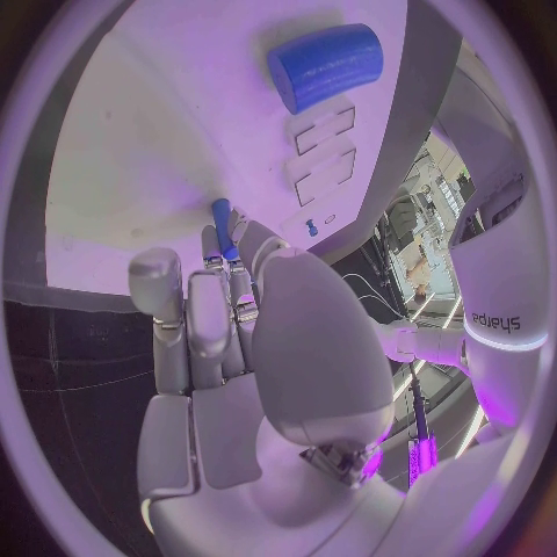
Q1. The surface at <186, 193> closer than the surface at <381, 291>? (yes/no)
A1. yes

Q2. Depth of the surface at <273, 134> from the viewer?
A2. 10.3 cm, roughly.

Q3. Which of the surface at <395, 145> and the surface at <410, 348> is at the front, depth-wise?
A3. The surface at <395, 145> is nearer the lens.

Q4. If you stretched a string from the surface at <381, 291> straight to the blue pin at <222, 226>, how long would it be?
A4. It's about 83.5 cm.

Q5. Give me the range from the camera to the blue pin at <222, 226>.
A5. 12.7 cm or so.

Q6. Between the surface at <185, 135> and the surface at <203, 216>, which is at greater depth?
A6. I think the surface at <203, 216>.

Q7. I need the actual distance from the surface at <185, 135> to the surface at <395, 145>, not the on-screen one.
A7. Around 26.1 cm.

